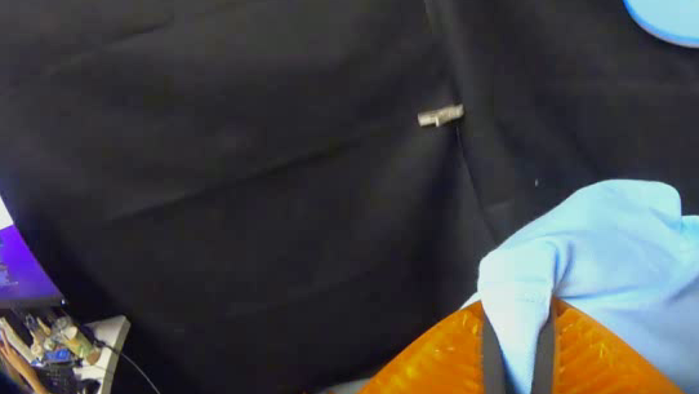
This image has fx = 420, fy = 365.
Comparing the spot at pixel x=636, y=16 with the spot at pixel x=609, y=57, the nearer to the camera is the spot at pixel x=636, y=16.
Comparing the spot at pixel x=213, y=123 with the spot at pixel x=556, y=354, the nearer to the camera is the spot at pixel x=556, y=354.
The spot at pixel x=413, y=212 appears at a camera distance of 102.1 cm.
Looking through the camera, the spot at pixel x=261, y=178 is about 92.2 cm away.
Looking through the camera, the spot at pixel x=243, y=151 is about 89.7 cm away.
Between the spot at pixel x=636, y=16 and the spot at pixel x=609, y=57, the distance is 9.7 cm.
